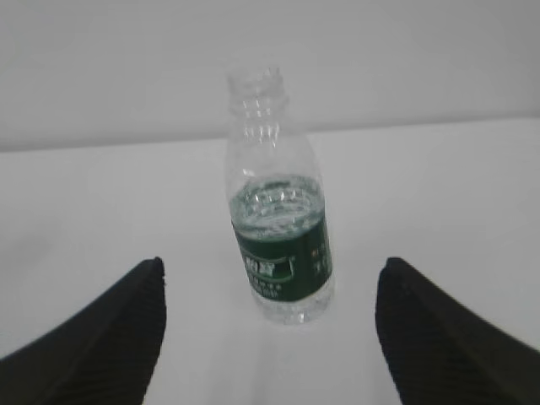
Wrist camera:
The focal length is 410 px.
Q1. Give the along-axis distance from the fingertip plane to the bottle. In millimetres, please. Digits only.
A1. 115

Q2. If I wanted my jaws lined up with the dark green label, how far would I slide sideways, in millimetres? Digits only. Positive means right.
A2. +12

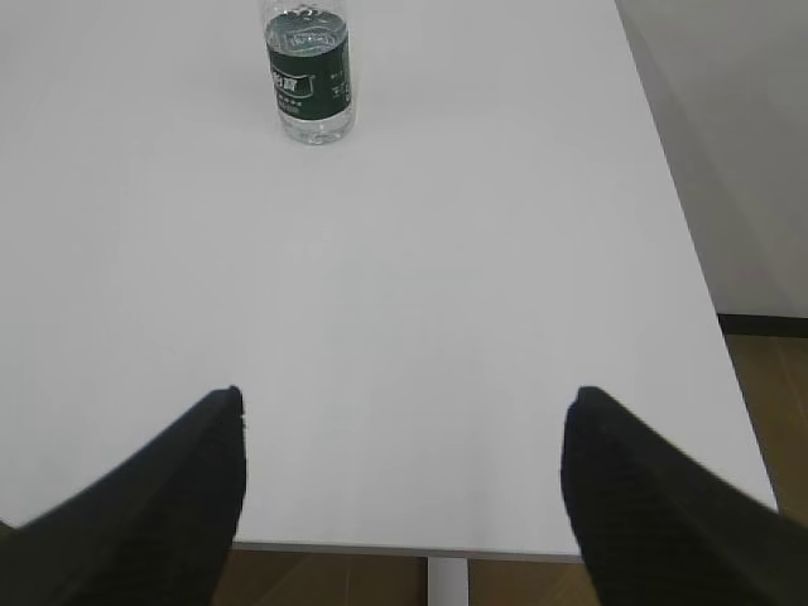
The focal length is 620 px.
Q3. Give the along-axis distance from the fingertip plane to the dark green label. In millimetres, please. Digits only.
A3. 358

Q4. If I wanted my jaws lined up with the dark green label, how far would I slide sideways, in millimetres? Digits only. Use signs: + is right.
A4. -55

